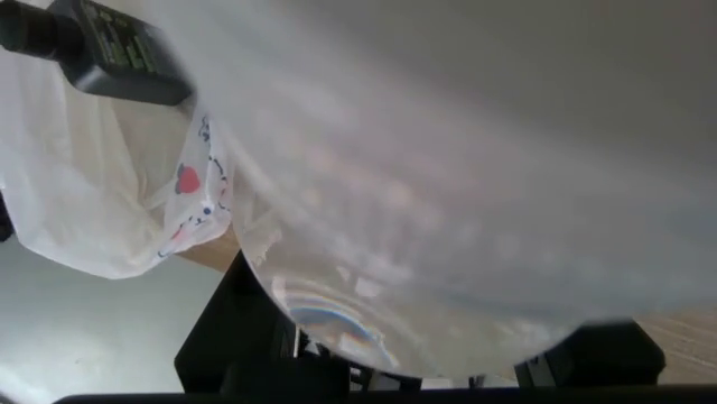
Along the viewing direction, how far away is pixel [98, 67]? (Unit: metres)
About 0.252 m from the camera.
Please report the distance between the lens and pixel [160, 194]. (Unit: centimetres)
The depth is 36.1 cm.
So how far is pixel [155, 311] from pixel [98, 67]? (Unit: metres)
The distance is about 1.369 m.
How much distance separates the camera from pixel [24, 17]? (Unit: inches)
Close to 8.8 in.
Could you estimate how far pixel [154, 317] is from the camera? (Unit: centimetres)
138.4 cm or so.
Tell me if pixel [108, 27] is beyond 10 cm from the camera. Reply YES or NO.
YES
